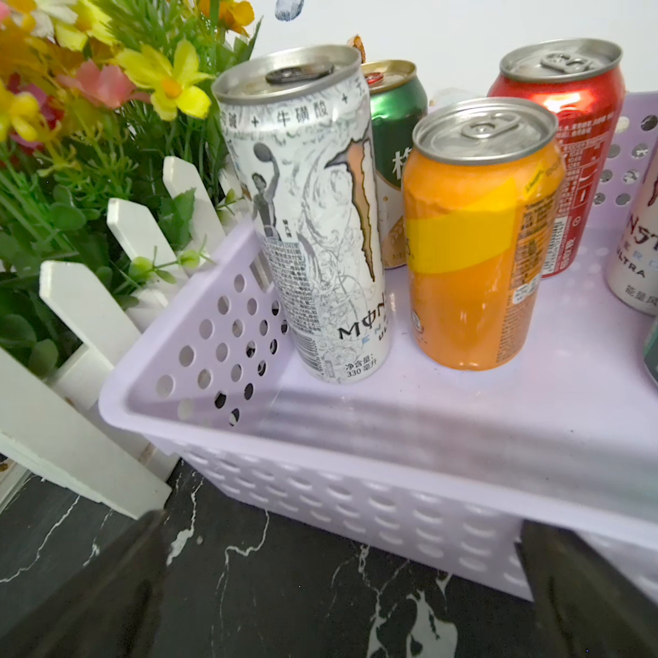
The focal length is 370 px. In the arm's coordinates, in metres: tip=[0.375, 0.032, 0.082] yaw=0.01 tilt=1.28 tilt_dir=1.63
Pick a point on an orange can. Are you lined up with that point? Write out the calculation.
Orange can: at (484, 168)
Where the gripper would land, going straight down: (379, 600)
Offset right in the picture ≈ 0.058 m
Offset up in the picture ≈ 0.108 m
Picture right, in the arm's axes = (cos(yaw), sin(yaw)) = (cos(0.01), sin(0.01)) = (1.000, 0.010)
Picture up, in the arm's axes = (-sin(yaw), cos(yaw)) = (-0.010, 1.000)
Move = offset right * picture right + offset up * picture up = 0.058 * (1.000, 0.010) + 0.108 * (-0.010, 1.000) = (0.057, 0.109) m
Goal = tip + move = (0.375, 0.032) + (0.057, 0.109) = (0.432, 0.141) m
Length of the move = sqrt(0.057^2 + 0.109^2) = 0.123 m
Lined up (within 0.02 m)? 0.123 >= 0.02, so no
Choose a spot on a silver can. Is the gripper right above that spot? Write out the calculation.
Silver can: at (294, 97)
Where the gripper would land, going straight down: (379, 600)
Offset right in the picture ≈ -0.009 m
Offset up in the picture ≈ 0.103 m
Picture right, in the arm's axes = (cos(yaw), sin(yaw)) = (cos(0.01), sin(0.01)) = (1.000, 0.010)
Picture up, in the arm's axes = (-sin(yaw), cos(yaw)) = (-0.010, 1.000)
Move = offset right * picture right + offset up * picture up = -0.009 * (1.000, 0.010) + 0.103 * (-0.010, 1.000) = (-0.010, 0.103) m
Goal = tip + move = (0.375, 0.032) + (-0.010, 0.103) = (0.365, 0.135) m
Length of the move = sqrt((-0.010)^2 + 0.103^2) = 0.103 m
Lined up (within 0.02 m)? 0.103 >= 0.02, so no
